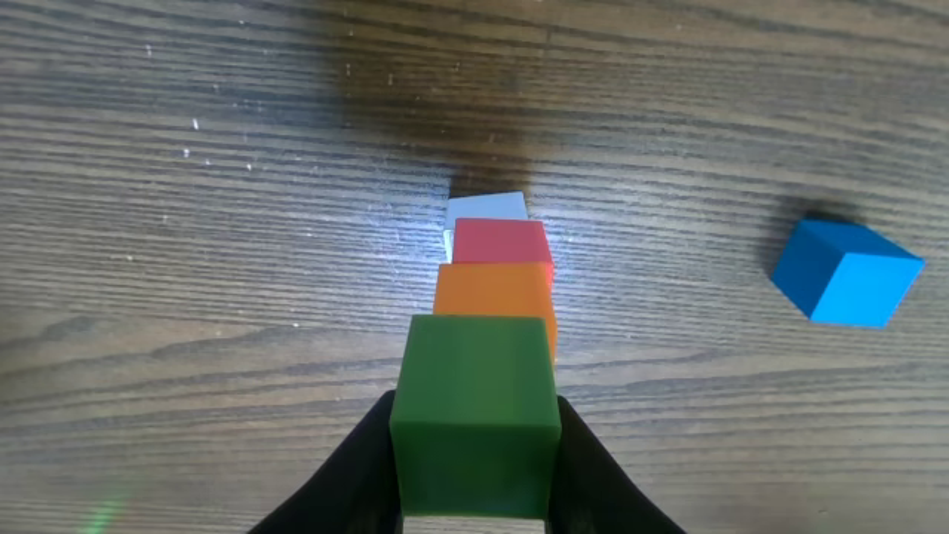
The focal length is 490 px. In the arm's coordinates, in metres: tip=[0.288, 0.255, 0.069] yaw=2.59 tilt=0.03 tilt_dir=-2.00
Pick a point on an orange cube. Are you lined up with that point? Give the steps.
Orange cube: pixel (497, 289)
Going straight down, the gripper lands at: (473, 421)
Offset right in the image ≈ 0.005 m
Offset up in the image ≈ 0.018 m
Image right, in the arm's axes = (cos(yaw), sin(yaw)) = (cos(2.59), sin(2.59)) = (-0.852, 0.524)
Image up, in the arm's axes = (-sin(yaw), cos(yaw)) = (-0.524, -0.852)
Move = offset right × image right + offset up × image up = 0.005 × (-0.852, 0.524) + 0.018 × (-0.524, -0.852) = (-0.014, -0.013) m
New position = tip + move = (0.288, 0.255) + (-0.014, -0.013) = (0.274, 0.242) m
Distance to move = √((-0.014)² + (-0.013)²) = 0.019 m
Lined up (within 0.02 m)? 0.019 < 0.02, so yes
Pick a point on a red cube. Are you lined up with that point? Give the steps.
Red cube: pixel (500, 239)
Going straight down, the gripper lands at: (473, 421)
Offset right in the image ≈ 0.006 m
Offset up in the image ≈ 0.021 m
Image right, in the arm's axes = (cos(yaw), sin(yaw)) = (cos(2.59), sin(2.59)) = (-0.852, 0.524)
Image up, in the arm's axes = (-sin(yaw), cos(yaw)) = (-0.524, -0.852)
Move = offset right × image right + offset up × image up = 0.006 × (-0.852, 0.524) + 0.021 × (-0.524, -0.852) = (-0.016, -0.015) m
New position = tip + move = (0.288, 0.255) + (-0.016, -0.015) = (0.272, 0.240) m
Distance to move = √((-0.016)² + (-0.015)²) = 0.022 m
Lined up (within 0.02 m)? 0.022 ≥ 0.02, so no
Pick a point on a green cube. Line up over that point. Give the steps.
Green cube: pixel (475, 401)
Going straight down, the gripper lands at: (473, 421)
Offset right in the image ≈ 0.000 m
Offset up in the image ≈ 0.017 m
Image right, in the arm's axes = (cos(yaw), sin(yaw)) = (cos(2.59), sin(2.59)) = (-0.852, 0.524)
Image up, in the arm's axes = (-sin(yaw), cos(yaw)) = (-0.524, -0.852)
Move = offset right × image right + offset up × image up = 0.000 × (-0.852, 0.524) + 0.017 × (-0.524, -0.852) = (-0.009, -0.014) m
New position = tip + move = (0.288, 0.255) + (-0.009, -0.014) = (0.279, 0.241) m
Distance to move = √((-0.009)² + (-0.014)²) = 0.017 m
Lined up before moving (within 0.02 m)? 0.017 < 0.02, so yes
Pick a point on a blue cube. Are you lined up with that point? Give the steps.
Blue cube: pixel (845, 270)
Going straight down, the gripper lands at: (473, 421)
Offset right in the image ≈ 0.115 m
Offset up in the image ≈ 0.007 m
Image right, in the arm's axes = (cos(yaw), sin(yaw)) = (cos(2.59), sin(2.59)) = (-0.852, 0.524)
Image up, in the arm's axes = (-sin(yaw), cos(yaw)) = (-0.524, -0.852)
Move = offset right × image right + offset up × image up = 0.115 × (-0.852, 0.524) + 0.007 × (-0.524, -0.852) = (-0.102, 0.054) m
New position = tip + move = (0.288, 0.255) + (-0.102, 0.054) = (0.186, 0.309) m
Distance to move = √((-0.102)² + 0.054²) = 0.115 m
Lined up (within 0.02 m)? 0.115 ≥ 0.02, so no
